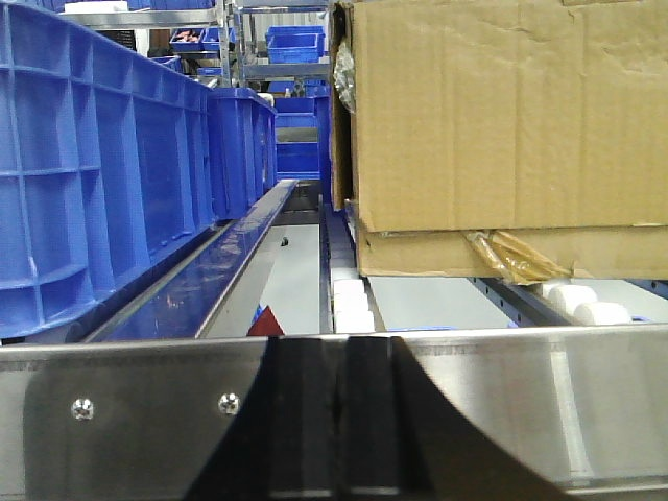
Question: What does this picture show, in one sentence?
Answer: A low view past a dark gripper and a metal rail shows blue plastic containers on the left and a brown cardboard box on the right, with more blue containers in the background.

Question: Is the blue crate near (95, 168) more remote from the camera than the steel bar near (137, 408)? Yes or no?
Answer: yes

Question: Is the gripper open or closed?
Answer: It looks closed, with its dark fingers together or nearly so.

Question: How much distance lies between the steel bar near (137, 408) and the cardboard box near (501, 137), point to point?
Answer: approx. 269 mm

Question: Are the camera and the cardboard box near (501, 137) more than 830 mm apart? Yes or no?
Answer: no

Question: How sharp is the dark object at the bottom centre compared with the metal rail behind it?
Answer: The dark object is blurry, while the metal rail looks much sharper.

Question: Give me the depth of pixel (159, 396).
Answer: approx. 202 mm

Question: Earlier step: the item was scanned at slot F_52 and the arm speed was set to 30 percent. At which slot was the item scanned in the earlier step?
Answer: Slot F_52

